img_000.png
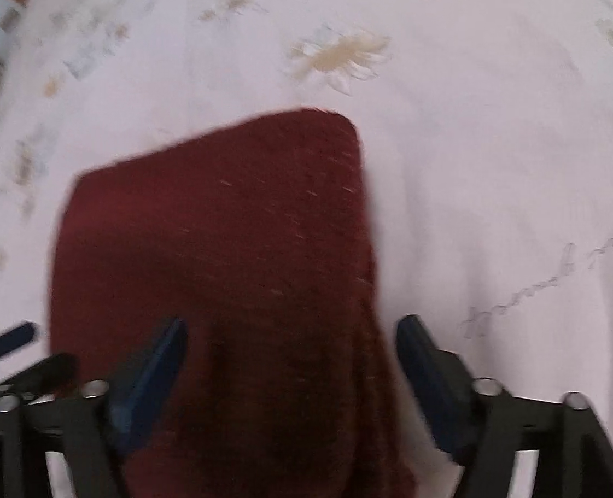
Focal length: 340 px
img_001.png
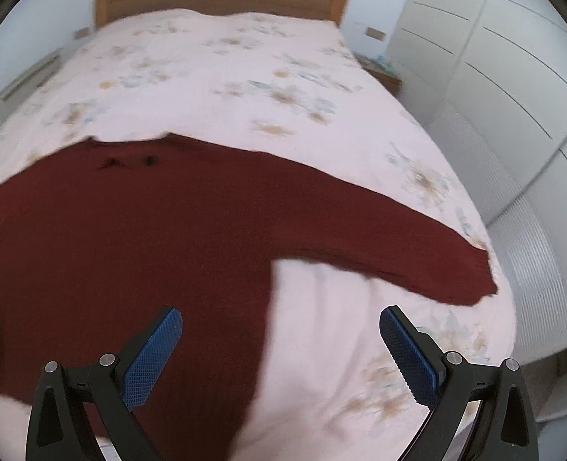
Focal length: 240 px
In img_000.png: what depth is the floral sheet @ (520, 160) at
Its depth is about 16.8cm.

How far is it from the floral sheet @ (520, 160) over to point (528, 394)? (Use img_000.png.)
Roughly 13.4cm in a straight line.

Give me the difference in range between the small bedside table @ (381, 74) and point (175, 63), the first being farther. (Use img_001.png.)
The small bedside table @ (381, 74) is farther by 73.5cm.

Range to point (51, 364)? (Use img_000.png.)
Somewhere near 14.8cm.

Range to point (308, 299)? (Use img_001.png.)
About 26.2cm.

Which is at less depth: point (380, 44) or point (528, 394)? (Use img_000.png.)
The closer one is point (528, 394).

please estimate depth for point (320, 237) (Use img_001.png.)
Roughly 30.0cm from the viewpoint.

